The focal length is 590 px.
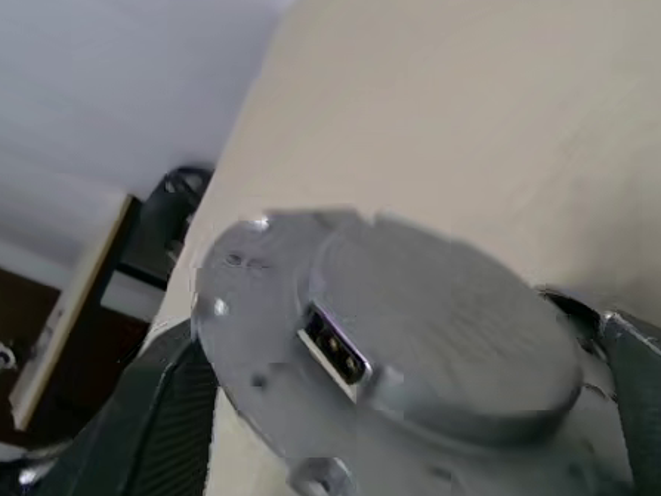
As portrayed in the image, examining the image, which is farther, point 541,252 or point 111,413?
point 541,252

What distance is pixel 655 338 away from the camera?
85 mm

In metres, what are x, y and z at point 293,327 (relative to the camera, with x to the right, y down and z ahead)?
(-0.005, 0.012, 0.085)

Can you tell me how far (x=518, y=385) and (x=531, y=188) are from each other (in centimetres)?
13.7

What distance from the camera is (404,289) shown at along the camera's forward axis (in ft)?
0.308

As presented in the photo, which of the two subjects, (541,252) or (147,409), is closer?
(147,409)

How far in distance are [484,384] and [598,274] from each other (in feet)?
0.332

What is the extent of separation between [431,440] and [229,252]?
0.136 feet

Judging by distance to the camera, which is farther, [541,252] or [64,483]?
[541,252]

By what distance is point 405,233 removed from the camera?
0.107 m

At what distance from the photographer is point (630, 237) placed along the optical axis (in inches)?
6.40

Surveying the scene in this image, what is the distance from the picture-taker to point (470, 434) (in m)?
0.080

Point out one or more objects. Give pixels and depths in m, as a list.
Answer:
- grey round metal lid (386,376): 0.079 m

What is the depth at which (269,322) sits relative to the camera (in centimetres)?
8.5

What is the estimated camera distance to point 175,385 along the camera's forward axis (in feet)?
0.251

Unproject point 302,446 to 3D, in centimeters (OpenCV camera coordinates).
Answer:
(-0.4, 2.5, 7.3)

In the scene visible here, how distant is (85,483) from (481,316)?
6.2cm

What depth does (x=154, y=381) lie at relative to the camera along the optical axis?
7.6 cm
